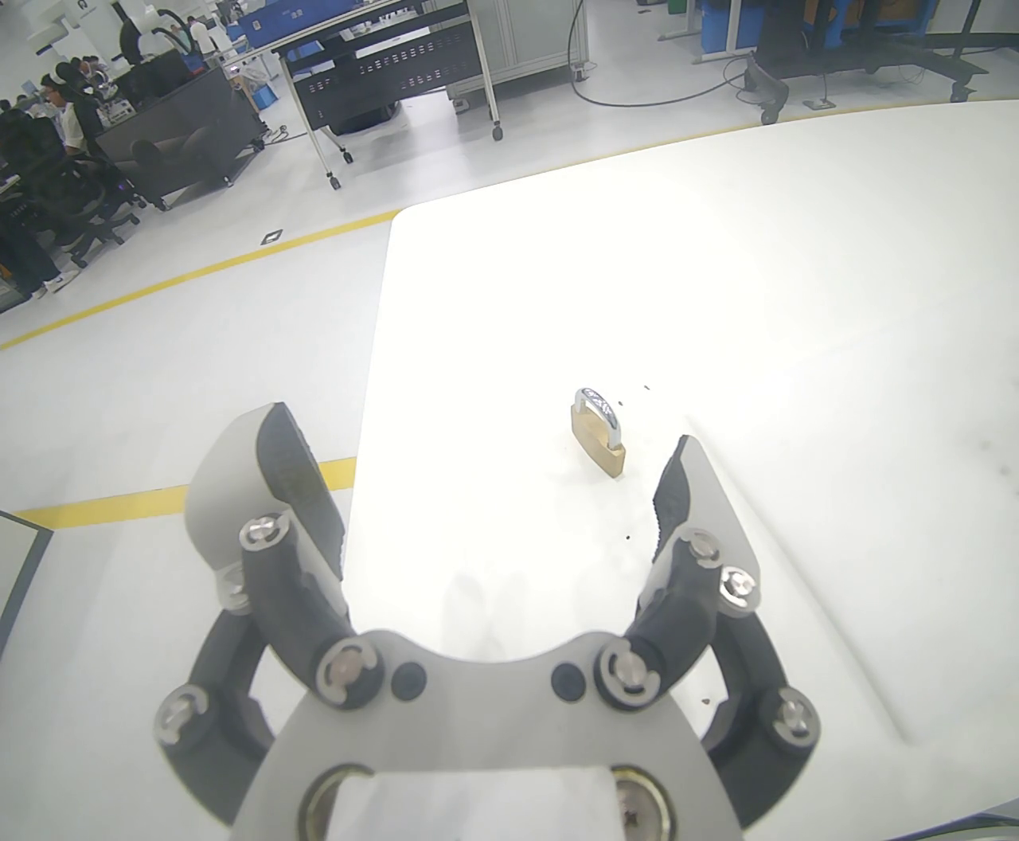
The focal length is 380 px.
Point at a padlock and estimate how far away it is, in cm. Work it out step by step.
Location: (597, 434)
Endpoints: (574, 395), (623, 465)
Apparent size = sqrt((623 - 574)^2 + (465 - 395)^2) = 85 px
Actual size ≈ 5.0 cm
Distance = focal length * actual size / apparent size = 380 * 5.0 / 85 = 22.4 cm
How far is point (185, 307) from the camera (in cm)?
182.6
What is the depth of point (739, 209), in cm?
35.1
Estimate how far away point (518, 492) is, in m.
0.243
